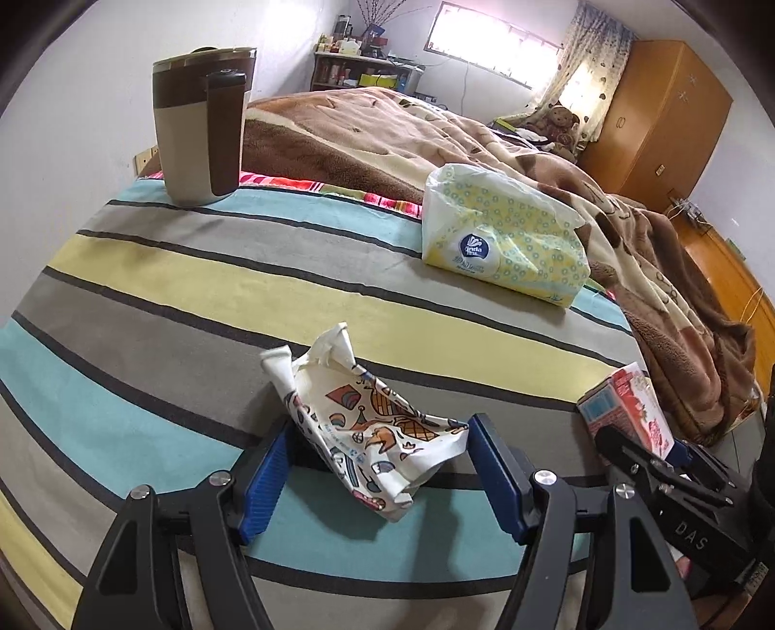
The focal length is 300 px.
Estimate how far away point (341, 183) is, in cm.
34.5
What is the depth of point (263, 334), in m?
0.143
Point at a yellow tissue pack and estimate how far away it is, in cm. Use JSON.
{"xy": [504, 243], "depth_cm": 19.6}
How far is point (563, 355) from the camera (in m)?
0.190
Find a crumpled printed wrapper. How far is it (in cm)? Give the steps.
Position in the image: (368, 422)
Endpoints: (302, 355), (429, 479)
Span in pixels = √((429 - 302)² + (479 - 355)²) = 177 px
Actual span ≈ 6.9 cm
Distance from the camera = focal length × actual span / span in pixels = 300 × 6.9 / 177 = 11.7 cm
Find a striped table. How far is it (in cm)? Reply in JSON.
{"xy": [194, 291], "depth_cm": 14.6}
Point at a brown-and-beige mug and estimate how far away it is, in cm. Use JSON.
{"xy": [201, 126], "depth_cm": 12.6}
